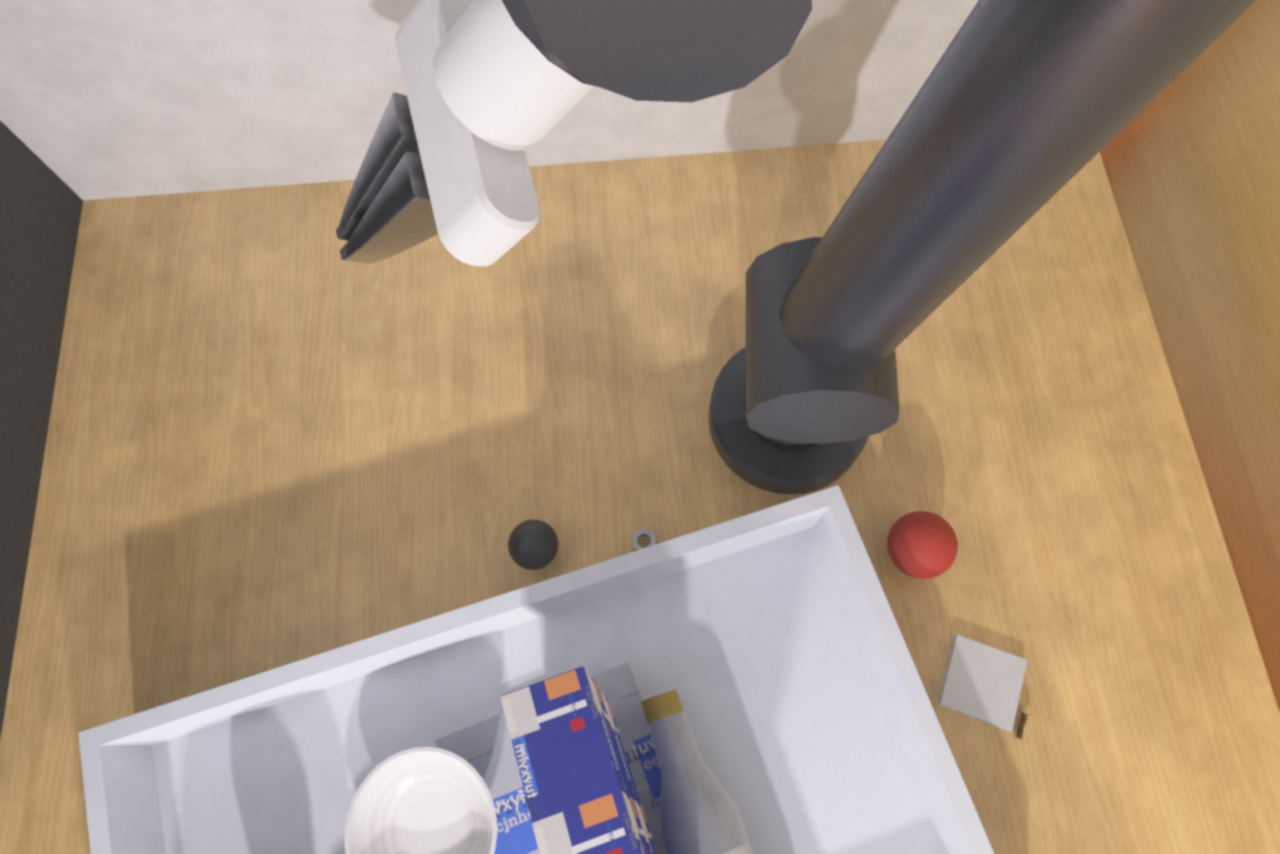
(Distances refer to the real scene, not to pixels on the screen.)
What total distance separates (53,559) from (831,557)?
671mm

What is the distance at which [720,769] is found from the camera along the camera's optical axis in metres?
0.694

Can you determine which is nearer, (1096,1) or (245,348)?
(1096,1)

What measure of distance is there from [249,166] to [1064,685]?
881 millimetres

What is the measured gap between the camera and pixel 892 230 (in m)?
0.453

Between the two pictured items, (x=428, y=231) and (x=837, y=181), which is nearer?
(x=428, y=231)

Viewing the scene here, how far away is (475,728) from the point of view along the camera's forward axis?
2.279 ft

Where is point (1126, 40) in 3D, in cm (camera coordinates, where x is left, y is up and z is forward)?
(-17.4, 13.8, 31.1)

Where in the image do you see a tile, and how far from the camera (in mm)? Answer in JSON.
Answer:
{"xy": [982, 682], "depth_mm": 711}

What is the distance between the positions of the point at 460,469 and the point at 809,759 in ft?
1.260

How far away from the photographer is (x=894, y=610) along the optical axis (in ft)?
2.425

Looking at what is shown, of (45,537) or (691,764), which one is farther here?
(45,537)

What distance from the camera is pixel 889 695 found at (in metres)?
0.689

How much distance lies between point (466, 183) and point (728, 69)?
13.8 cm

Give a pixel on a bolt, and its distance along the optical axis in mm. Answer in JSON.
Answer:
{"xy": [1022, 721], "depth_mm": 702}

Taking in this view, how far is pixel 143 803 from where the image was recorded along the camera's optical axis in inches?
26.23

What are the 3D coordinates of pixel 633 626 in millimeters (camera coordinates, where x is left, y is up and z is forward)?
(5, -168, 733)

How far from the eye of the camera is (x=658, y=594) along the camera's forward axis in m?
0.742

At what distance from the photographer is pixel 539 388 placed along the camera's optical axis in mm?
810
